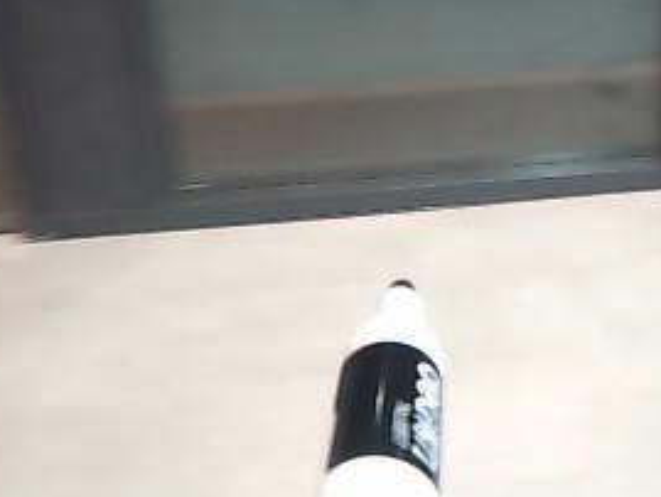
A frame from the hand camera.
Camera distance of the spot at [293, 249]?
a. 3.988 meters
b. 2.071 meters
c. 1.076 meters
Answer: b.
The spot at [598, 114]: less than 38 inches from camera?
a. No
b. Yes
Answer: a.
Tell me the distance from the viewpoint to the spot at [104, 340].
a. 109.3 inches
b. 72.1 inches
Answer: b.
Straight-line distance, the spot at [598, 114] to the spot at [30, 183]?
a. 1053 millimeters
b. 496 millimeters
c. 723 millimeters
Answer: a.
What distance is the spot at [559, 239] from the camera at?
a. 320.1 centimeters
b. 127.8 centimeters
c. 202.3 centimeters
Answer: c.
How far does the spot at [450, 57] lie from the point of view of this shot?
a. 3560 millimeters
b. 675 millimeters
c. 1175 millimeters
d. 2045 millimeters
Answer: d.
